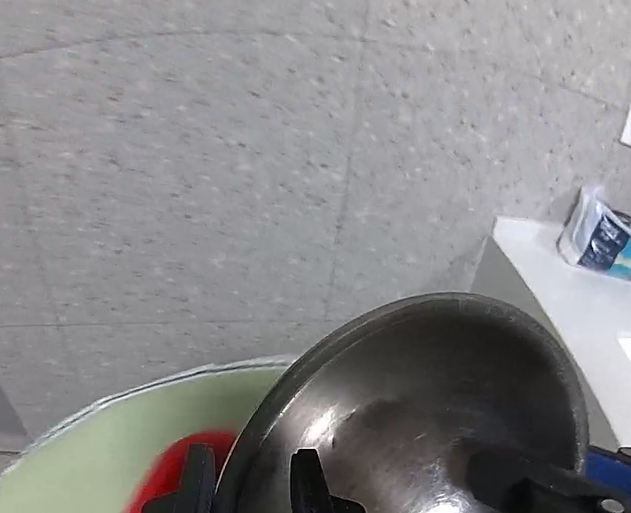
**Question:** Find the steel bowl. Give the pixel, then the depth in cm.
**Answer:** (406, 479), 14.5 centimeters

